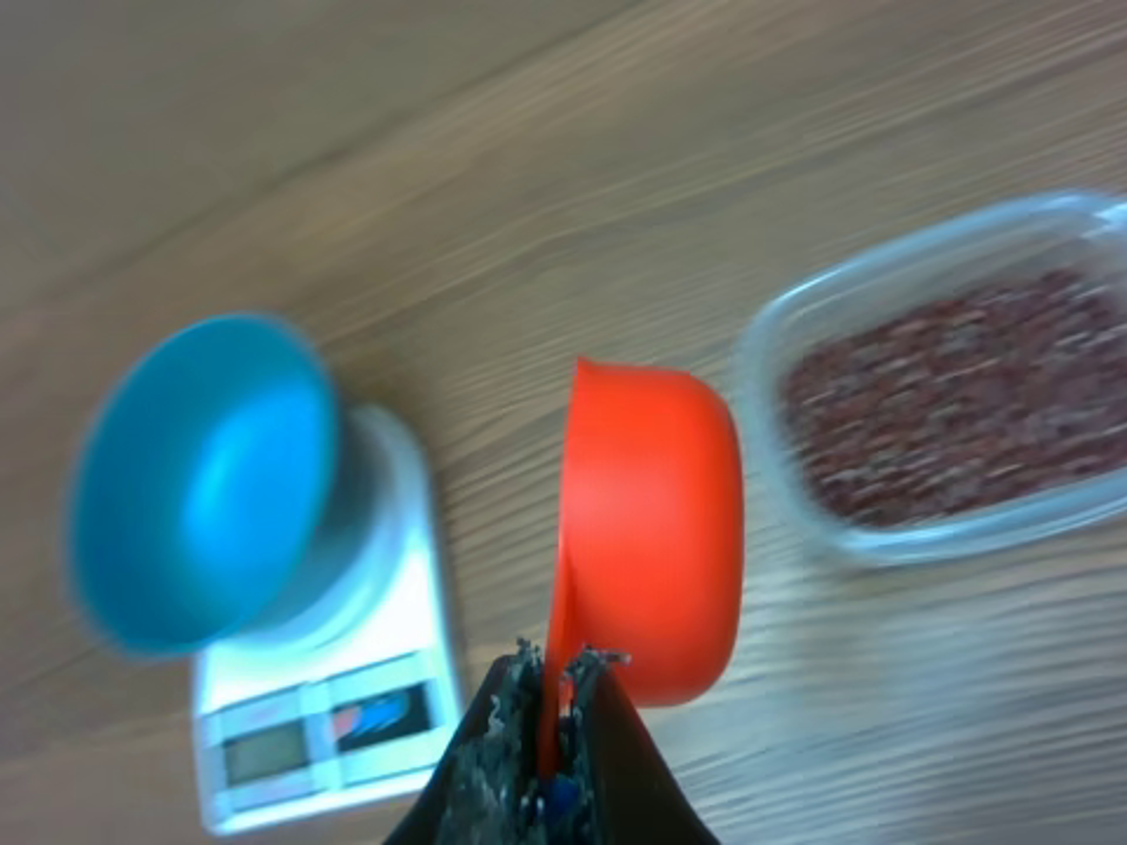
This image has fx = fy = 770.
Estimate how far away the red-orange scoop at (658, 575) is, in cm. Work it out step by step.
Actual size ≈ 2.7 cm
Edges: (558, 567), (740, 583)
Size in the image = √((740 - 558)² + (583 - 567)²) = 183 px
Distance = focal length × actual size / size in the image = 770 × 2.7 / 183 = 11.4 cm
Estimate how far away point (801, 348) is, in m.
0.315
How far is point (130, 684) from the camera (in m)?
0.473
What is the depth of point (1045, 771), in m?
0.285
